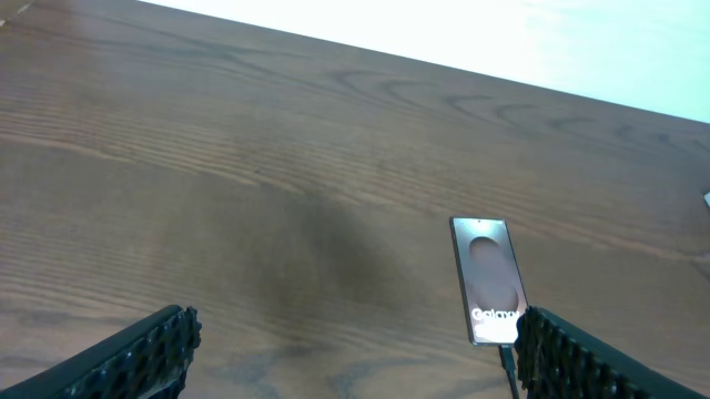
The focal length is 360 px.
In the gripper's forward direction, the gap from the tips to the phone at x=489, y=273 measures 291 millimeters.
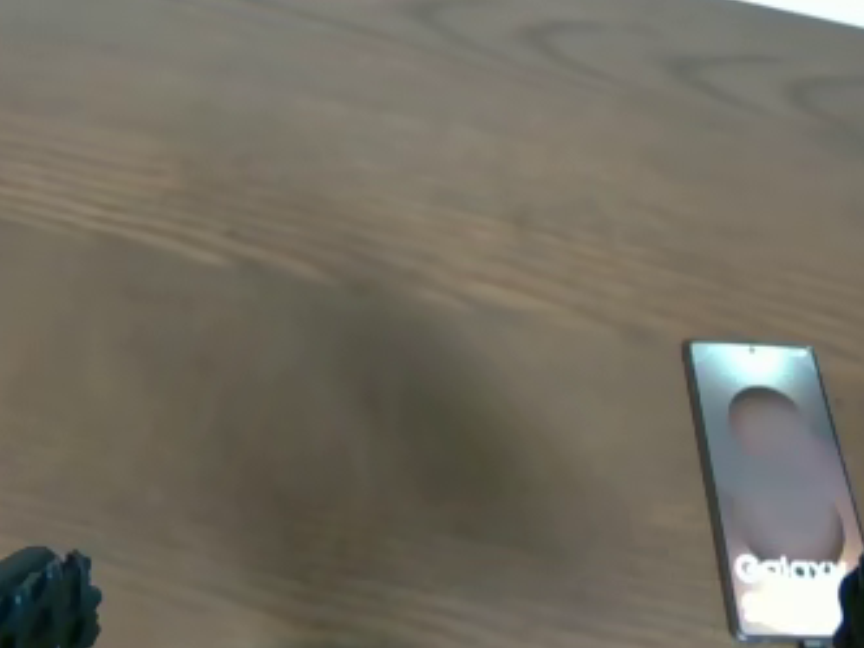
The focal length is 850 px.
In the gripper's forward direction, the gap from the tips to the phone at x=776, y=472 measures 290 millimeters.
